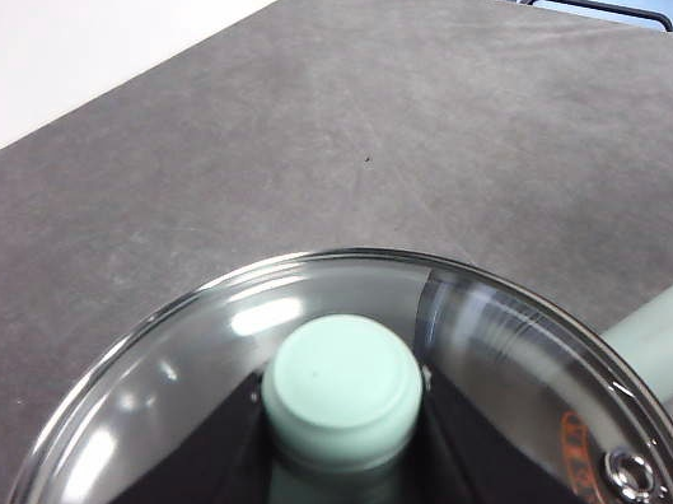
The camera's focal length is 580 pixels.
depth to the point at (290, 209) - 44 cm
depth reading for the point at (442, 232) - 41 cm
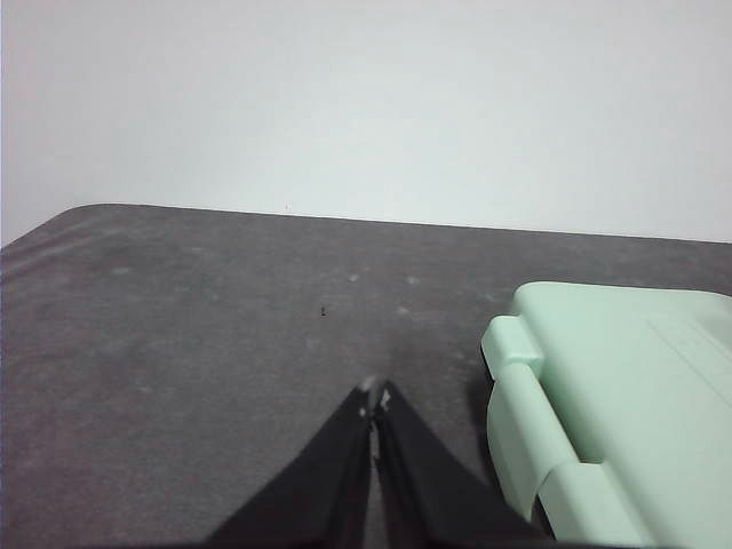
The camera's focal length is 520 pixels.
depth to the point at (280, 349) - 42 cm
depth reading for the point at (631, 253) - 69 cm
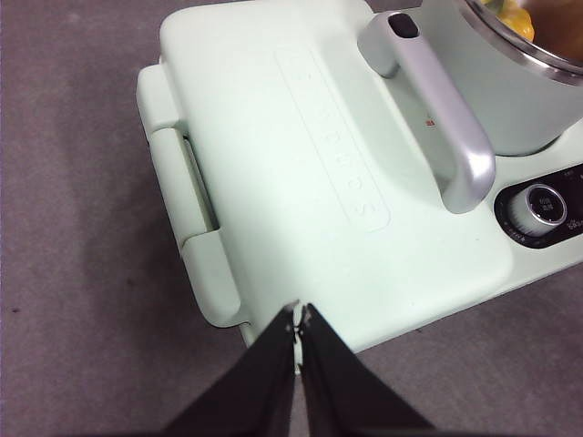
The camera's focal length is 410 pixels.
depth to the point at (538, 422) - 30 cm
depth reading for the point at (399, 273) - 23 cm
